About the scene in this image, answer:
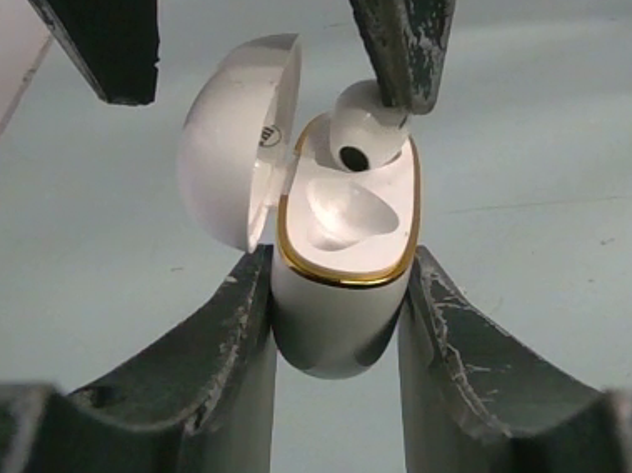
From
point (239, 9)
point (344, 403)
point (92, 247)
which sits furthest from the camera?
point (239, 9)

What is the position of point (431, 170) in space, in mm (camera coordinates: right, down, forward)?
(77, -44, 473)

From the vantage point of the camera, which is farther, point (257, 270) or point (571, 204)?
point (571, 204)

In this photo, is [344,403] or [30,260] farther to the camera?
[30,260]

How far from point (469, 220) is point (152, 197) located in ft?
0.809

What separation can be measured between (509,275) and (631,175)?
3.81 inches

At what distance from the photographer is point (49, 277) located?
0.546 meters

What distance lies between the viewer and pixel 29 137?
25.63 inches

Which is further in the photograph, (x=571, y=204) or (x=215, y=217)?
(x=571, y=204)

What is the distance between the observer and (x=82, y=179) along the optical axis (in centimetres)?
59.4

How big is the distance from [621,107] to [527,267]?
13.0 centimetres

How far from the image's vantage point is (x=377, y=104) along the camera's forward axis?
0.127 metres

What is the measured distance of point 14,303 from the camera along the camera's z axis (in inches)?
21.47

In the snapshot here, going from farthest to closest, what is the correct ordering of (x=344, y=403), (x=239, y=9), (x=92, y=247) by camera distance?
(x=239, y=9)
(x=92, y=247)
(x=344, y=403)

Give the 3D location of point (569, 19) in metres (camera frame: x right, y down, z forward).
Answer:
(0.184, -0.158, 0.500)

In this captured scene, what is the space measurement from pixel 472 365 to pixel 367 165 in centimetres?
4.9

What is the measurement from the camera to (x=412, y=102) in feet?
0.397

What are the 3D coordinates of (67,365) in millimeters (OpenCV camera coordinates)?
(-165, 85, 496)

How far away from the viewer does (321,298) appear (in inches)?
4.32

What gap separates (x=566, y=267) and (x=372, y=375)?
0.126 meters

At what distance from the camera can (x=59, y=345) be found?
50.8cm

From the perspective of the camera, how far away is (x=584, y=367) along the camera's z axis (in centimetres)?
37.2
